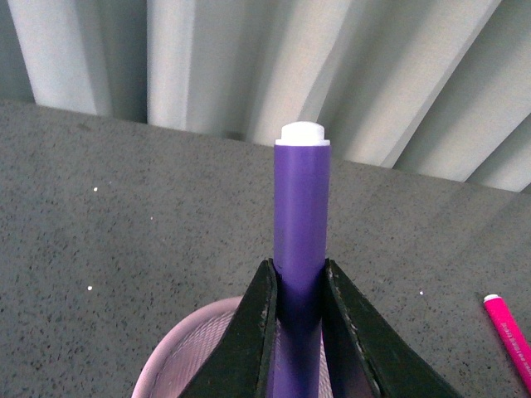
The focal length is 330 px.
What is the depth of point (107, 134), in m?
0.352
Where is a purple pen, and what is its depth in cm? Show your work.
Location: (303, 148)
Endpoints: (273, 259), (324, 260)
Size in pixels = sqrt((324 - 273)**2 + (260 - 259)**2) = 51 px
Real size ~ 1.4 cm
Distance from the camera = focal length * real size / size in pixels = 330 * 1.4 / 51 = 9.1 cm
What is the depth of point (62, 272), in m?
0.231
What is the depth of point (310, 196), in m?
0.087
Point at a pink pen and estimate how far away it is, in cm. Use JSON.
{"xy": [513, 339], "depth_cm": 29.1}
